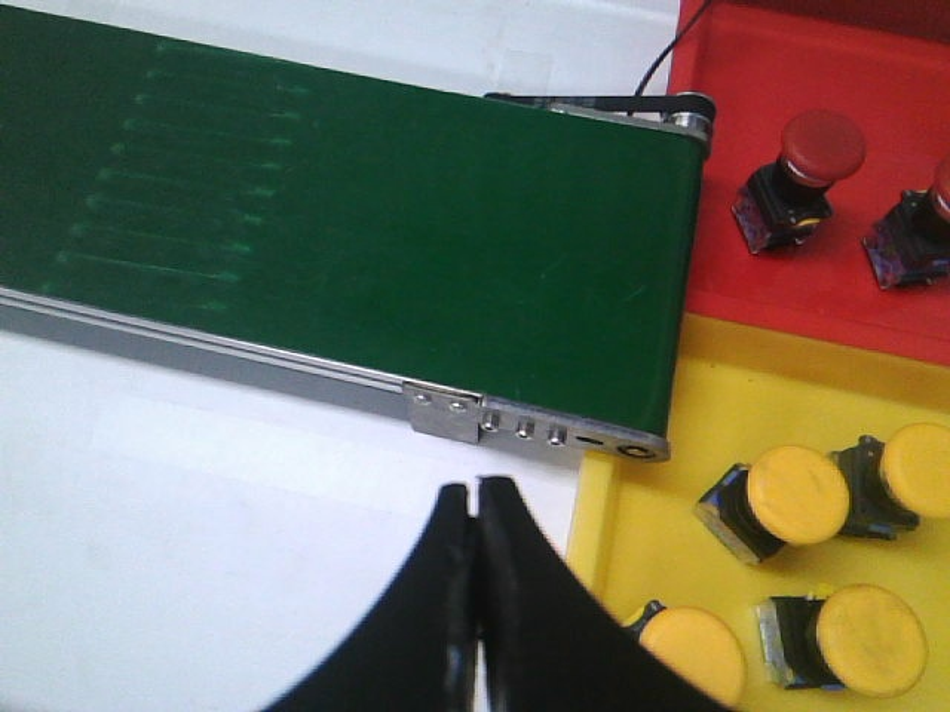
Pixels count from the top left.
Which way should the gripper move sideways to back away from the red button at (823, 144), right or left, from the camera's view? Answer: Left
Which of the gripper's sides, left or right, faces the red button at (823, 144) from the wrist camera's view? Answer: Right
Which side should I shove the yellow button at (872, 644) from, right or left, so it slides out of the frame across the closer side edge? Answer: Left
